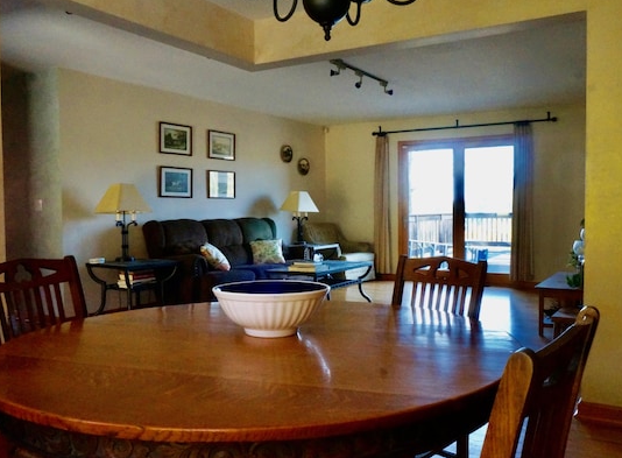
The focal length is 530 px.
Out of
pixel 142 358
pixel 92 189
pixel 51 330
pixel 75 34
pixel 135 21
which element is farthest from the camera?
pixel 92 189

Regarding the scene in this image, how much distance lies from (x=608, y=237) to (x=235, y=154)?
5.10 m

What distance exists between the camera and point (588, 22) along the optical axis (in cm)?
276

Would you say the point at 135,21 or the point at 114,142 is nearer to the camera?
the point at 135,21

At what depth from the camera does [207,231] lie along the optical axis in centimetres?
617

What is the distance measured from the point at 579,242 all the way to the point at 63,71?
506 centimetres

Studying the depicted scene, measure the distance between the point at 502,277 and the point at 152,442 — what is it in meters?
7.40

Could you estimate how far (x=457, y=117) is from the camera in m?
7.87

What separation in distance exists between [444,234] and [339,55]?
5.11 meters

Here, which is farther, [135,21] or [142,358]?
[135,21]

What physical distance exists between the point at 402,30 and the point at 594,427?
8.04 ft

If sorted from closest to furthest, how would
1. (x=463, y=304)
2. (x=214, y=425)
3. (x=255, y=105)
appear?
(x=214, y=425) < (x=463, y=304) < (x=255, y=105)

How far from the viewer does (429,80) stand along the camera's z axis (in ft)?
18.7

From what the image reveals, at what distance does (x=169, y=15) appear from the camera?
3159mm

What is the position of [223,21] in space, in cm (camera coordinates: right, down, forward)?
(-59, -139, 356)

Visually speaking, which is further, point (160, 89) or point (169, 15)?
point (160, 89)

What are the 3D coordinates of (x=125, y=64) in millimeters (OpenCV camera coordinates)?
(-1710, -1512, 4878)

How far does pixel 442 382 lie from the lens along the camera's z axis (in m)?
1.05

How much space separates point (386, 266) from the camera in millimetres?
8421

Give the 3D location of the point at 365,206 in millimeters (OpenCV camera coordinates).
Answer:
(892, -365, 8727)

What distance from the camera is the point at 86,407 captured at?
0.91 m

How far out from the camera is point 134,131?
572cm

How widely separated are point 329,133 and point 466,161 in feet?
7.81
